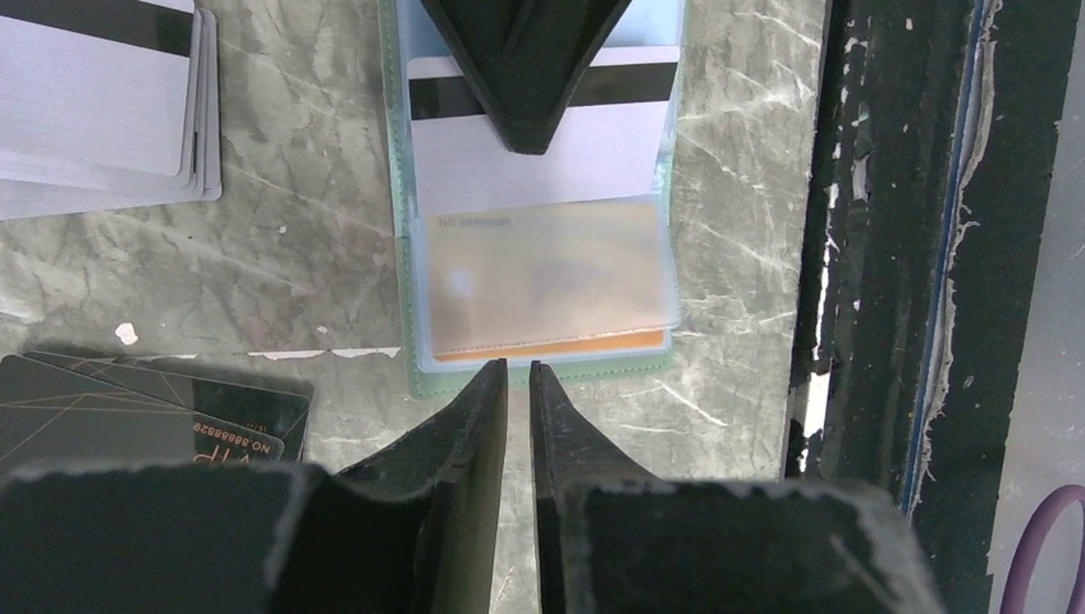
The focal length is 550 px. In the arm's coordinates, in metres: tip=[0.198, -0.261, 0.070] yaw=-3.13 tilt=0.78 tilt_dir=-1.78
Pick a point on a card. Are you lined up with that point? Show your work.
Card: pixel (269, 412)
Spot straight below the gripper: (490, 335)
Offset right in the picture ≈ -0.077 m
Offset up in the picture ≈ -0.023 m
Picture right, in the arm's axes = (cos(yaw), sin(yaw)) = (cos(-3.13), sin(-3.13)) = (-1.000, -0.012)
Picture up, in the arm's axes = (-sin(yaw), cos(yaw)) = (0.012, -1.000)
Move = offset right * picture right + offset up * picture up = -0.077 * (-1.000, -0.012) + (-0.023) * (0.012, -1.000) = (0.077, 0.024) m
Goal = tip + move = (0.198, -0.261) + (0.077, 0.024) = (0.275, -0.237) m
Length of the move = sqrt(0.077^2 + 0.024^2) = 0.081 m
Lined up (within 0.02 m)? 0.081 >= 0.02, so no
